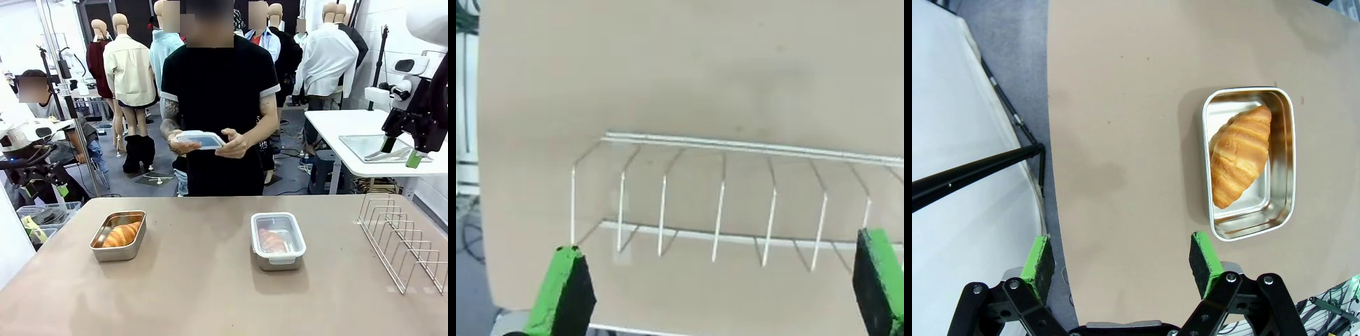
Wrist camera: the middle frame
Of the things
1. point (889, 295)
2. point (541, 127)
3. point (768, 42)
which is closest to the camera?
point (889, 295)

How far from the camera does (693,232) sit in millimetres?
445

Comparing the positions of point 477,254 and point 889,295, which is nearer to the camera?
point 889,295

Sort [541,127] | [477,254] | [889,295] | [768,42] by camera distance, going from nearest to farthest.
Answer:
1. [889,295]
2. [768,42]
3. [541,127]
4. [477,254]

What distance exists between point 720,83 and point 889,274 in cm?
31.9

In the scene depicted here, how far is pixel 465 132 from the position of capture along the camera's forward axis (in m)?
0.607

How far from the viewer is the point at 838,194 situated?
41.9 centimetres

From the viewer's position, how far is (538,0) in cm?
41.8

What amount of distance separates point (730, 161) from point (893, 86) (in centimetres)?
16.5

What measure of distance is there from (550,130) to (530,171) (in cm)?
4.9

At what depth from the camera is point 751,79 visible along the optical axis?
408 millimetres

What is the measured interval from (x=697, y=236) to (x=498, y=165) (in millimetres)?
215

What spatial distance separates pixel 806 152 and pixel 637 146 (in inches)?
6.18

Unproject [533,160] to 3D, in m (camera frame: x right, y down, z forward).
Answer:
(-0.147, -0.007, 0.454)

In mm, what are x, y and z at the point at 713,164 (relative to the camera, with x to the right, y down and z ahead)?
(31, -3, 430)

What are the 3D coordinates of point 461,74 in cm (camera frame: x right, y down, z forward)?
(-30.2, -12.4, 58.7)

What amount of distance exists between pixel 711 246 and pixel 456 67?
42.1cm

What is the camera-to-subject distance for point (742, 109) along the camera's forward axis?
1.360 feet

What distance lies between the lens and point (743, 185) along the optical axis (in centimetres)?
43.0

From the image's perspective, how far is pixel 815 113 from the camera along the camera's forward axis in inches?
15.97

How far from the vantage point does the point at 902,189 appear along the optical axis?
40.8 cm

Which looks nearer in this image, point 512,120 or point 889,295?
point 889,295

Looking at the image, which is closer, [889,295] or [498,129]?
[889,295]
